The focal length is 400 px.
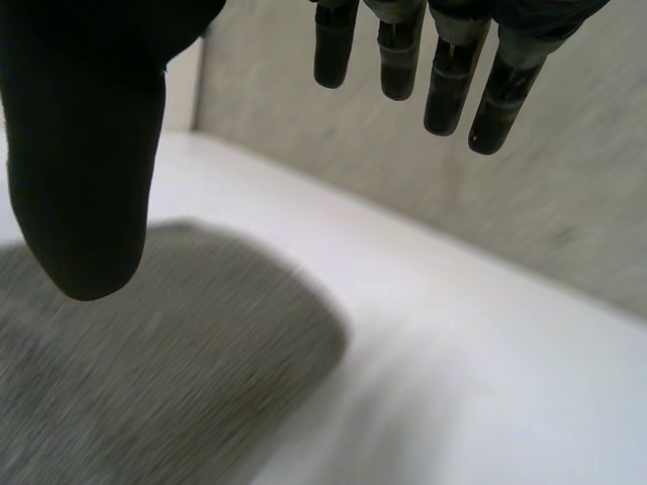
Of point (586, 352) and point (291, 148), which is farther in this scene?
point (291, 148)

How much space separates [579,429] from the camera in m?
0.31

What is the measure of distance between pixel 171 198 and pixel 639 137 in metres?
0.61

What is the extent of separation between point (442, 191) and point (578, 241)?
206 mm

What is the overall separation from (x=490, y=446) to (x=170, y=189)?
50.2cm

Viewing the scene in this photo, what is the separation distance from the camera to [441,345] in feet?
1.26

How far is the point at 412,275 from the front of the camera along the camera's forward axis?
1.662ft

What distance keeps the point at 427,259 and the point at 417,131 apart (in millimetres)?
221

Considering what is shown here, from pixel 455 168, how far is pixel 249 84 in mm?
457

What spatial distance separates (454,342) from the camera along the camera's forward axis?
0.39 metres

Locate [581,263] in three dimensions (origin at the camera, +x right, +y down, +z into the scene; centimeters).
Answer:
(37.1, 3.4, 55.9)

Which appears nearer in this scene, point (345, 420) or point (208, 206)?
point (345, 420)

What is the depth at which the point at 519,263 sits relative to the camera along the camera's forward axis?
0.60 metres

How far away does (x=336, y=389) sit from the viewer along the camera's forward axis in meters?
0.30

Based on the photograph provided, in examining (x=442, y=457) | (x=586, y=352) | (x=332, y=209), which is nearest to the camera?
(x=442, y=457)

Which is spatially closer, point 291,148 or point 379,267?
point 379,267

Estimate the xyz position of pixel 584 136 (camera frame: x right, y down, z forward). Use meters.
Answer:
(0.354, -0.137, 0.527)

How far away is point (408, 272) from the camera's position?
1.675ft

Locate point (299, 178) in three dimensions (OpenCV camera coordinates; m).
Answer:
(-0.039, -0.117, 0.771)

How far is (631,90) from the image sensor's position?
492 millimetres

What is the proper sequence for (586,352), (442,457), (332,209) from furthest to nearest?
(332,209)
(586,352)
(442,457)

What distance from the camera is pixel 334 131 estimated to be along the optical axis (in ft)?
2.40

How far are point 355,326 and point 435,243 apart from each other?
0.29m
